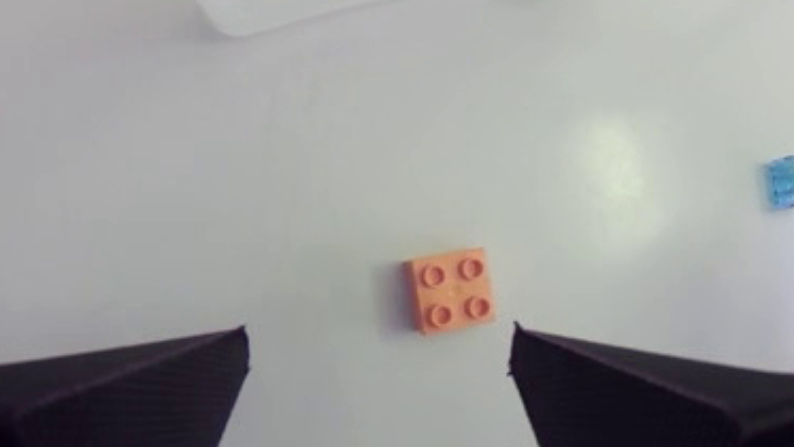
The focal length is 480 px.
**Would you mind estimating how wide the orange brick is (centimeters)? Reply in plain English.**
My estimate is 3.5 centimeters.

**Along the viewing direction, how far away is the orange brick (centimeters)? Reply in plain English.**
19.4 centimeters, roughly.

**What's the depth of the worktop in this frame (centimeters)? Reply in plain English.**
Close to 20.0 centimeters.

